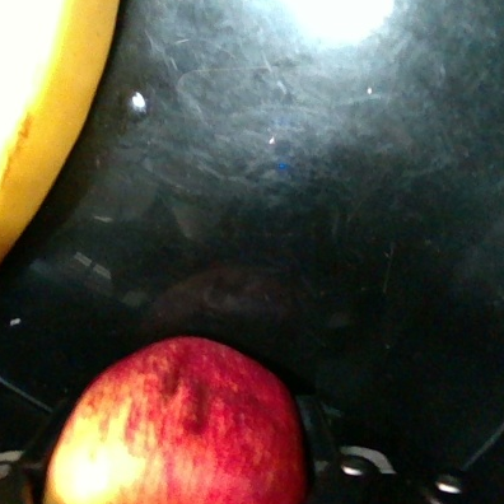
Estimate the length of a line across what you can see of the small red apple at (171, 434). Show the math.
Physical size ≈ 6.3 cm
Edge pixels: (60, 434), (302, 434)
Size in pixels = 302 − 60 = 242 px
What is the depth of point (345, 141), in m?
0.141
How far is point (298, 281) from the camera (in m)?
0.154
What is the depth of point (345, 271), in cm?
15.1
